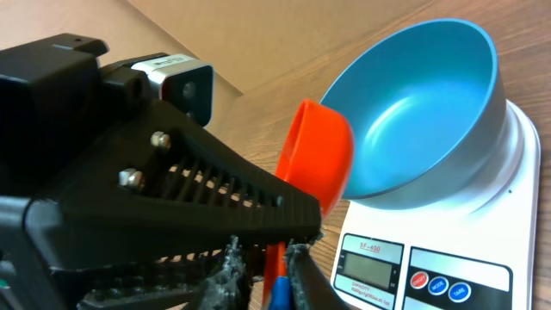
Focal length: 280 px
Quick one: depth of the blue bowl at 413,113 in centimeters?

27.5 cm

Quick one: depth of the white scale at 516,251 in centimeters?

17.8 cm

Quick one: depth of the point at 196,69 in centimeters?

14.7 cm

